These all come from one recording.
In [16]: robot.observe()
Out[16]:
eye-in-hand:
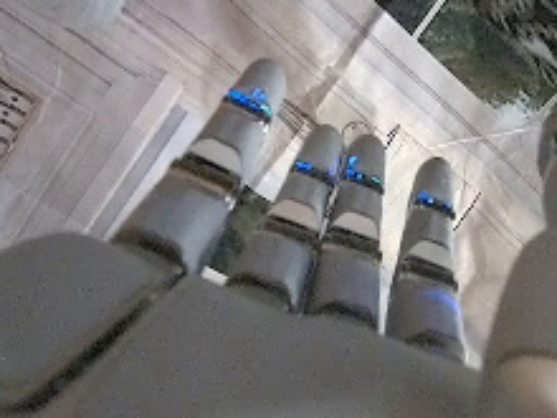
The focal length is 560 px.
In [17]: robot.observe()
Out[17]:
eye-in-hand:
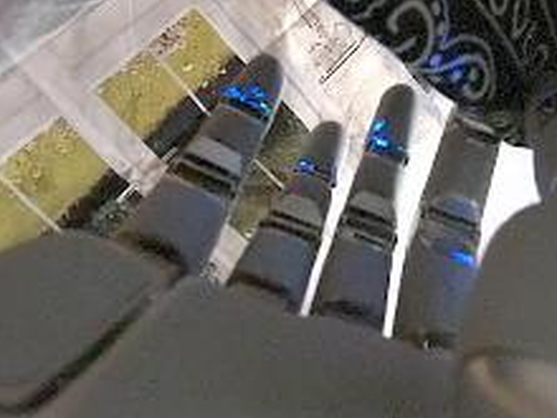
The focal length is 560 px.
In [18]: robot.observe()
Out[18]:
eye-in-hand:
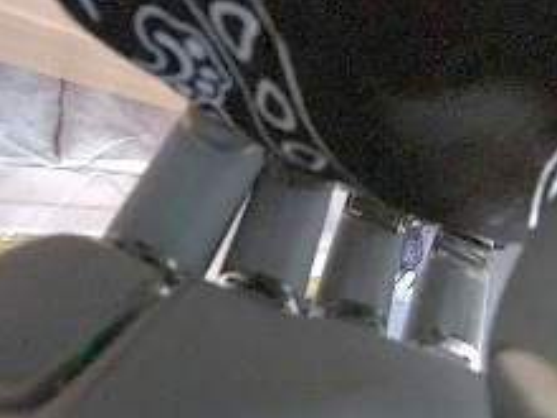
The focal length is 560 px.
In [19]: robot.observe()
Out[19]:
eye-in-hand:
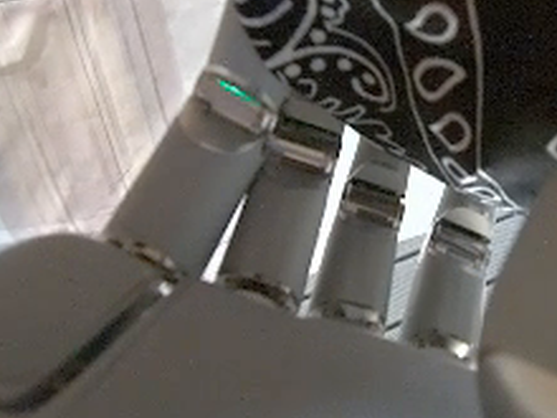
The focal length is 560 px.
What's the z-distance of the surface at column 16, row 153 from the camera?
57.3 cm
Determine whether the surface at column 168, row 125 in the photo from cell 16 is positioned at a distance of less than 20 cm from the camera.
No
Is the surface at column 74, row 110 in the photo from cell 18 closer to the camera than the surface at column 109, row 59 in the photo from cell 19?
No
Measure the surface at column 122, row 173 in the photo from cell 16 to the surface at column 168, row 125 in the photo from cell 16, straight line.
5.5 cm
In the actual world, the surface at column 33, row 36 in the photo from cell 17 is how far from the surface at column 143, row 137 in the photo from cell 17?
13.5 cm
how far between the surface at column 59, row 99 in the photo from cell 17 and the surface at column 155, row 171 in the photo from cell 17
11.2 cm
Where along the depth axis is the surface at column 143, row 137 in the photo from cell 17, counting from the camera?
67.2 cm
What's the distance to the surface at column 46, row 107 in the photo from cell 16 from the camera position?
50.0 cm
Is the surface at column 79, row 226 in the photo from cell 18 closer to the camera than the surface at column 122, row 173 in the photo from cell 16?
No
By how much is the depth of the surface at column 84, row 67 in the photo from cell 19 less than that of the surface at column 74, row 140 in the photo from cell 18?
8.3 cm
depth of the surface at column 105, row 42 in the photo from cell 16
48.2 cm
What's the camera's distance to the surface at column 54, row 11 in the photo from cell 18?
41.0 cm
